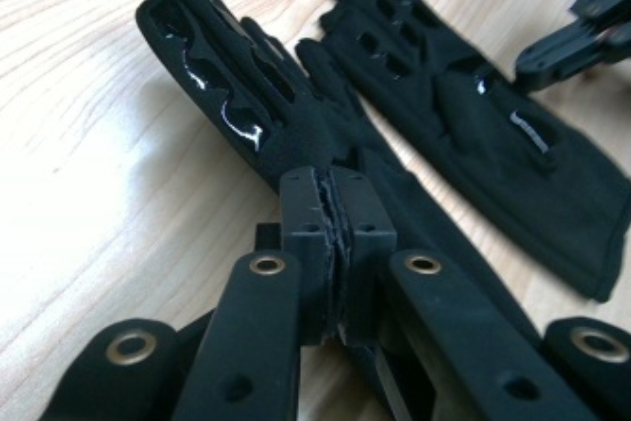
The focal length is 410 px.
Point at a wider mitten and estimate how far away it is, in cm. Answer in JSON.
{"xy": [516, 159], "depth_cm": 20.7}
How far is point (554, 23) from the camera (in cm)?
33.0
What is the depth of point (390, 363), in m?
0.08
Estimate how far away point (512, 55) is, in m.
0.28
